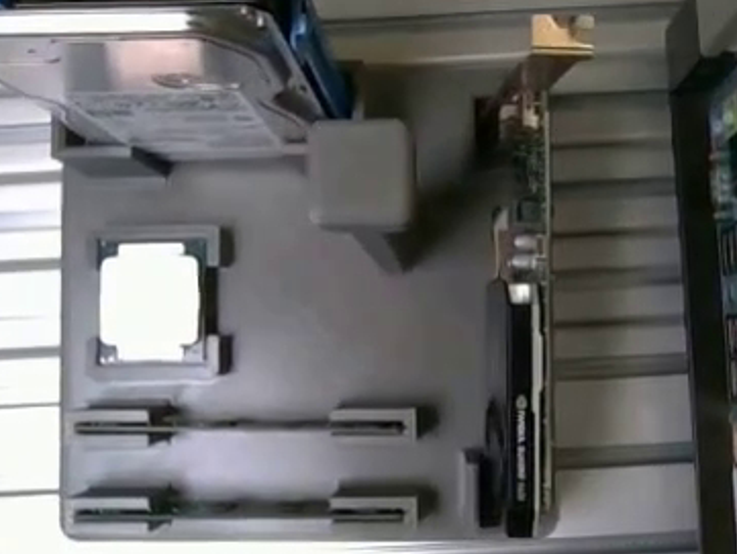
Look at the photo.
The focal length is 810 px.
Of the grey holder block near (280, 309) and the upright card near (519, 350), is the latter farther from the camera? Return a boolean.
false

